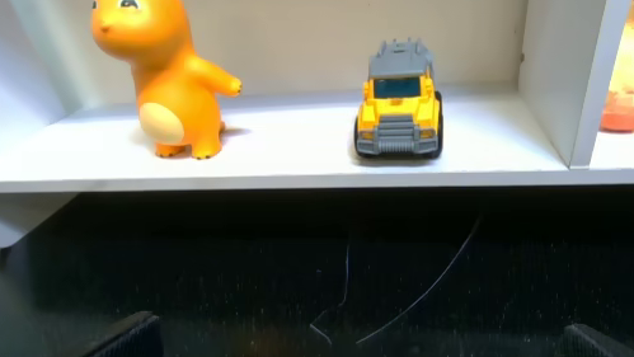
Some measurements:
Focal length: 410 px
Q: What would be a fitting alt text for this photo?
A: An orange creature figure and a yellow and gray toy vehicle sit on a white shelf above a dark area.
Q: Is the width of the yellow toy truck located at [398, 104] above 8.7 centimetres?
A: No.
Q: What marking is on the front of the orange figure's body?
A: a pale cream belly patch
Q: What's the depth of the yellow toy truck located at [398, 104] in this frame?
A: 28.7 centimetres.
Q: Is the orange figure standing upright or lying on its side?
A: standing upright
